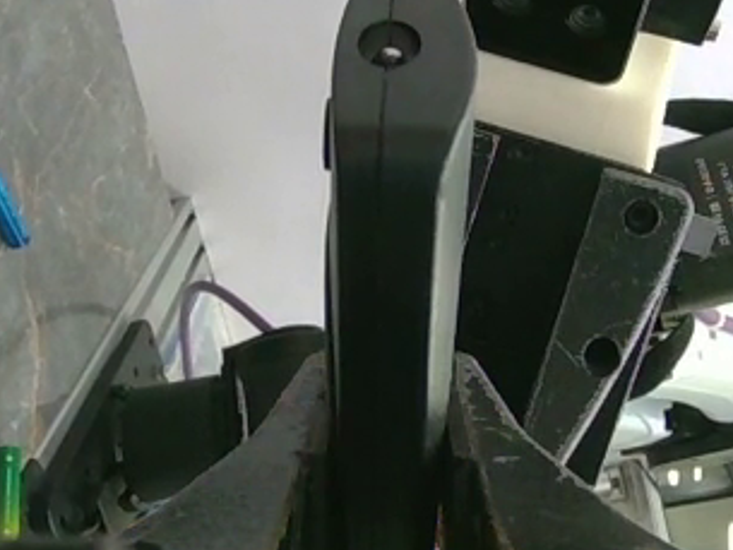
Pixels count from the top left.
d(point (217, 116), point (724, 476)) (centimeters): 69.3
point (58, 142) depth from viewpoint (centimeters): 53.3
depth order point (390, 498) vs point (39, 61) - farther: point (39, 61)
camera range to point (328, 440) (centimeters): 11.0
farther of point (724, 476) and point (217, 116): point (724, 476)
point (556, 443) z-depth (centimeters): 19.5
